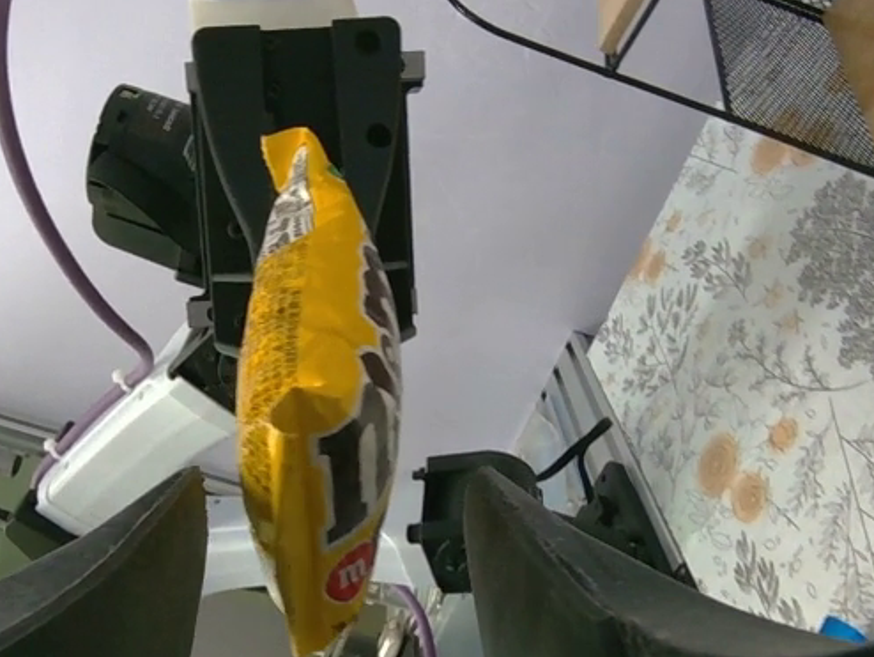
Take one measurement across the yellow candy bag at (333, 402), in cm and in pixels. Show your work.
Physical size ≈ 2.7 cm
Opposite edges: (237, 402), (398, 402)
Size in pixels = 398 - 237 = 161 px
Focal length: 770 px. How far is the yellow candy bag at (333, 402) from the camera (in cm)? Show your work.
Distance from the camera = focal length * physical size / size in pixels = 770 * 2.7 / 161 = 12.9 cm
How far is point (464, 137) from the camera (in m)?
0.676
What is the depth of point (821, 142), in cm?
37.2
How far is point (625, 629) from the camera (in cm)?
7.0
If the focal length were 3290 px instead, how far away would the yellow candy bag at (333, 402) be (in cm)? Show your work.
Distance from the camera = focal length * physical size / size in pixels = 3290 * 2.7 / 161 = 55.2 cm
